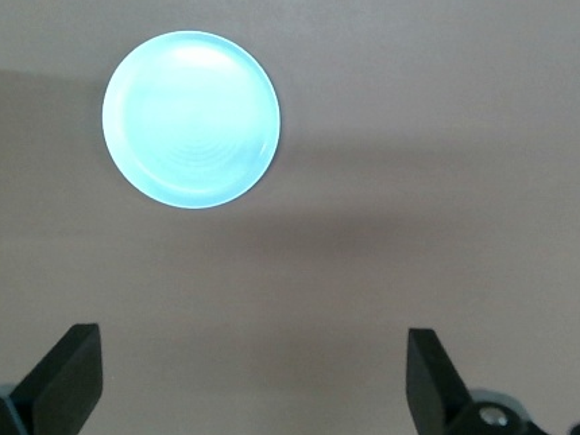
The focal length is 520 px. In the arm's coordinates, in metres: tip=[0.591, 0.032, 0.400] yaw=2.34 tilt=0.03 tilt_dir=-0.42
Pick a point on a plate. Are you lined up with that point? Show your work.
Plate: pixel (189, 116)
Spot straight below the gripper: (290, 159)
Gap right in the picture: about -0.107 m
Gap up in the picture: about 0.048 m
Picture right, in the arm's axes = (cos(yaw), sin(yaw)) = (cos(2.34), sin(2.34)) = (-0.696, 0.718)
Picture up, in the arm's axes = (-sin(yaw), cos(yaw)) = (-0.718, -0.696)
Move = gap right * picture right + gap up * picture up = -0.107 * (-0.696, 0.718) + 0.048 * (-0.718, -0.696) = (0.040, -0.110) m
Target = tip + move = (0.591, 0.032) + (0.040, -0.110) = (0.631, -0.078) m
Distance to move = sqrt(0.040^2 + (-0.110)^2) = 0.117 m
Lined up (within 0.02 m)? 0.117 >= 0.02, so no
